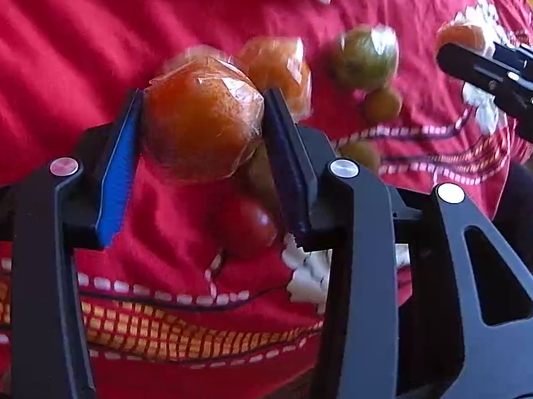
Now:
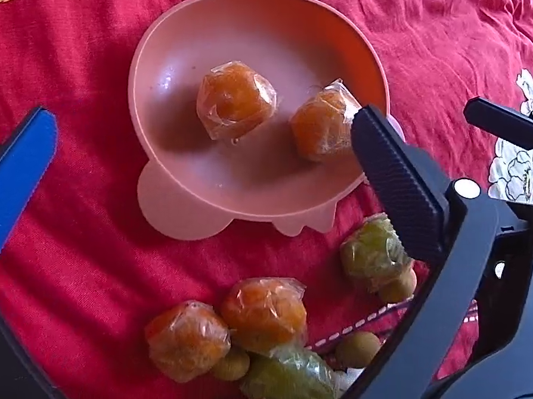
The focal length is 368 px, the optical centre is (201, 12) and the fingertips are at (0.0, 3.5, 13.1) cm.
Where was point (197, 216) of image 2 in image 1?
out of view
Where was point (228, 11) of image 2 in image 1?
out of view
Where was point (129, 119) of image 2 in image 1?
out of view
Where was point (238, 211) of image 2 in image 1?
out of view
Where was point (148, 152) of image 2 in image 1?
out of view
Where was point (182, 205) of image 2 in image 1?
out of view
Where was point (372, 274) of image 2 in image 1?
[359, 71]
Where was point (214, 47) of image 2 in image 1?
out of view
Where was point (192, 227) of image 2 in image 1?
out of view
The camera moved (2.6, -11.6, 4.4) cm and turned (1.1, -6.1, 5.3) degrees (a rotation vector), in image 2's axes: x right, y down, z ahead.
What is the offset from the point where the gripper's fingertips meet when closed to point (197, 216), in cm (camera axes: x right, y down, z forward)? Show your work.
Match in image 1: out of view, so can't triangulate
Depth by eye ≈ 15.1 cm
Right of the camera ≈ -0.2 cm
Down from the camera ≈ 9.4 cm
From the fingertips = (right, down, depth) - fingertips = (-0.2, 9.4, 15.1) - (0.0, 3.5, 13.1) = (-0.2, 5.9, 2.0) cm
Is that point where the fingertips would close? no
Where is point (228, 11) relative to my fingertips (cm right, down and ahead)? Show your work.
Match in image 1: out of view, so can't triangulate
Depth by eye ≈ 22.1 cm
Right of the camera = (x - centre x) · depth / focal length = (228 - 201) · 22.1 / 368 = 1.6 cm
Down from the camera = (y - centre y) · depth / focal length = (11 - 12) · 22.1 / 368 = -0.1 cm
From the fingertips = (right, down, depth) - fingertips = (1.6, -0.1, 22.1) - (0.0, 3.5, 13.1) = (1.6, -3.6, 9.0) cm
Is that point where the fingertips would close? no
